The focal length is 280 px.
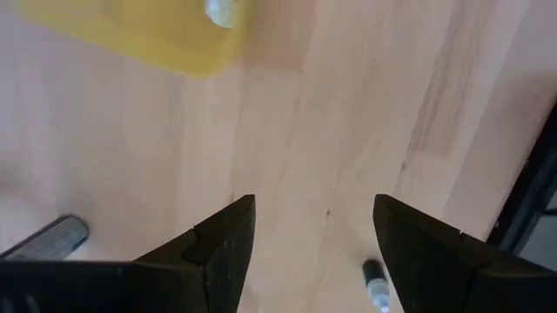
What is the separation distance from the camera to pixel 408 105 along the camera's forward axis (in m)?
0.230

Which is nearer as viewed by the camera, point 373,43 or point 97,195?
point 373,43

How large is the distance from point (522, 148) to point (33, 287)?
30.9 cm

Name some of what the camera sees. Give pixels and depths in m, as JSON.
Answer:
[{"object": "tray", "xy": [174, 39], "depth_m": 0.221}, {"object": "grey bottle", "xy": [52, 236], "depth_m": 0.250}]

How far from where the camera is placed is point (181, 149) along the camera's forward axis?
24.8cm

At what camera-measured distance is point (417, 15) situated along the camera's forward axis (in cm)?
20.9

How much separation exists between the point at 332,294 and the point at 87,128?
11.12 inches

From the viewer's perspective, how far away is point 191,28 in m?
0.218

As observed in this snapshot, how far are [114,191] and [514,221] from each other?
0.357 meters

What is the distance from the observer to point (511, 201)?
0.237m

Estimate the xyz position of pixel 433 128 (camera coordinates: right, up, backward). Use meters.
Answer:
(0.128, 0.026, -0.235)

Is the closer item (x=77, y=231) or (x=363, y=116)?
(x=363, y=116)

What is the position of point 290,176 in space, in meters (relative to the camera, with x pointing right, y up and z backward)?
(0.008, -0.015, -0.252)

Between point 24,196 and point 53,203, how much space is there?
0.029 m

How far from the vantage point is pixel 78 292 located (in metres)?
0.036

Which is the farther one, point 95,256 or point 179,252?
point 95,256

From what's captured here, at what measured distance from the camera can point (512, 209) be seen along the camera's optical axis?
0.236 metres

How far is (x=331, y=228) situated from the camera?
26.6 centimetres
